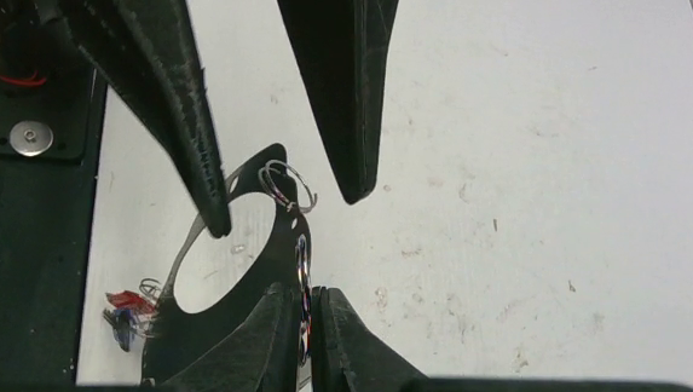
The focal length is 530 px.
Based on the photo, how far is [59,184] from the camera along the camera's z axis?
1.229 ft

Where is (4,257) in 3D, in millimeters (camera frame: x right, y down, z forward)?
(-235, 41, 343)

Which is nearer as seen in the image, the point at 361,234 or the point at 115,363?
the point at 115,363

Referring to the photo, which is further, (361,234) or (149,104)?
(361,234)

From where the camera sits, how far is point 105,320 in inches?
13.86

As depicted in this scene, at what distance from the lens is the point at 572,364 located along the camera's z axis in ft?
1.529

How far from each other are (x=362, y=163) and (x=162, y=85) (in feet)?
0.184

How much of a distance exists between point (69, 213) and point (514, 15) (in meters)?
0.509

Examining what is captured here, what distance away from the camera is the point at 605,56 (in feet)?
2.103

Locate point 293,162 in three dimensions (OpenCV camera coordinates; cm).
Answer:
(-4.6, -2.8, 45.0)

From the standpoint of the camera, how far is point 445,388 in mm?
34

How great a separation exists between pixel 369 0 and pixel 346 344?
8.1 cm

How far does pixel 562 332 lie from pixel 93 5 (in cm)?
47.0

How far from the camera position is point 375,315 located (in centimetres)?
42.2

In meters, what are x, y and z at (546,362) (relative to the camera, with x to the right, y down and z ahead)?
(0.173, 0.145, 0.458)

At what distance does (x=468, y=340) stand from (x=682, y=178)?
34.8 cm

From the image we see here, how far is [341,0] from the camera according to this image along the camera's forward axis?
0.434 feet

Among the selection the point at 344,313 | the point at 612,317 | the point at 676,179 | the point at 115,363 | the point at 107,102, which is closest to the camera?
the point at 344,313

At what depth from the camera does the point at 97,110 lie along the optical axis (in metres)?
0.406

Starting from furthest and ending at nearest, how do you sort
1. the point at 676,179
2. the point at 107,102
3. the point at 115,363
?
the point at 676,179, the point at 107,102, the point at 115,363

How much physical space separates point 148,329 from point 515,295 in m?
0.313

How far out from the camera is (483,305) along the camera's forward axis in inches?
18.04
